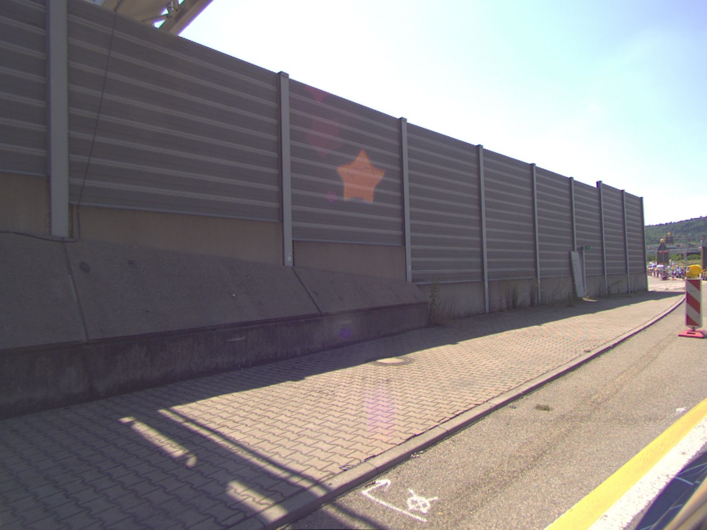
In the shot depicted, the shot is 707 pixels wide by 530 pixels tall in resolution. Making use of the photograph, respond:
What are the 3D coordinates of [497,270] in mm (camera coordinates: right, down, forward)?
(4885, 180, 15100)

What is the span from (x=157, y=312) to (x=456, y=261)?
948 cm

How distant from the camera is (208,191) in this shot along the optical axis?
7695 mm

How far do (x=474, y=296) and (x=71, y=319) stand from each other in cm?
1131

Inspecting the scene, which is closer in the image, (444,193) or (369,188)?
(369,188)

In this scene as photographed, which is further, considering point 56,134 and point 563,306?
point 563,306

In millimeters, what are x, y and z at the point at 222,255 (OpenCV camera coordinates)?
(-2323, -162, 7680)

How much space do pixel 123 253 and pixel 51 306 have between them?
1495 mm

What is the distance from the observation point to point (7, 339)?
4404mm

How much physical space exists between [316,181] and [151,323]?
16.4ft

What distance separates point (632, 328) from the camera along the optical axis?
10.3m

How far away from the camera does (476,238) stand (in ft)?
46.8

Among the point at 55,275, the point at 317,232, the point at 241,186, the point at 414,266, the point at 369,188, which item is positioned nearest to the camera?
the point at 55,275

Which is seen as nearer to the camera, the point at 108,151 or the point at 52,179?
the point at 52,179

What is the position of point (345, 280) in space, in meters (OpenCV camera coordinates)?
(-0.18, 0.33, 9.58)

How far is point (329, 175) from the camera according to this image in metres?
9.85

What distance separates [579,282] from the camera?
19667 millimetres

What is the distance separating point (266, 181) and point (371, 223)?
10.4 feet

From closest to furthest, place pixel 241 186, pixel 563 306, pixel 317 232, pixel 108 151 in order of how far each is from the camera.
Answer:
pixel 108 151 < pixel 241 186 < pixel 317 232 < pixel 563 306

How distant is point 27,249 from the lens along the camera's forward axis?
540 centimetres

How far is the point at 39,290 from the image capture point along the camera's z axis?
199 inches

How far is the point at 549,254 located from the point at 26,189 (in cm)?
1746

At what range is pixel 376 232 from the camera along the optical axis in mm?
10917
